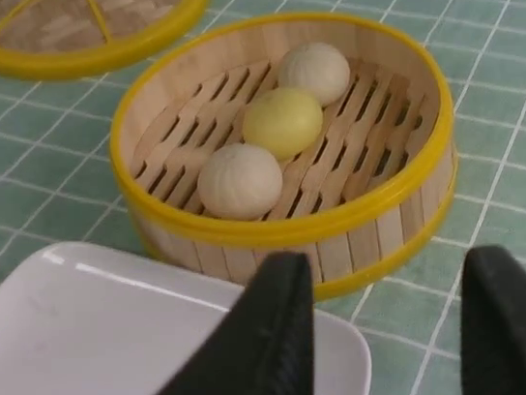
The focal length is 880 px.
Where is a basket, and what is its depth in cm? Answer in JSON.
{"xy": [357, 215], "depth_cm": 48.9}
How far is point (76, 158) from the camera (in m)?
0.649
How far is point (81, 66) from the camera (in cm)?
72.2
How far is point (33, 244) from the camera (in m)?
0.582
